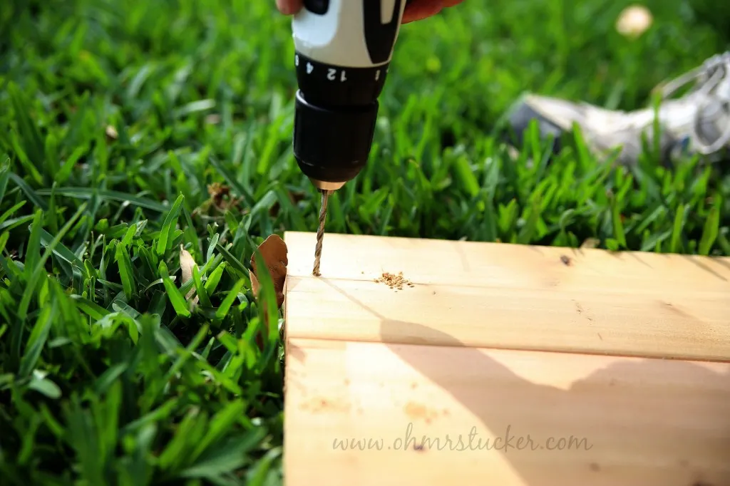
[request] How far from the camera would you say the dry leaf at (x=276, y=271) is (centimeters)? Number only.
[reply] 56.3
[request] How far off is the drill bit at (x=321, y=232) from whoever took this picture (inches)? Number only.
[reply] 21.6
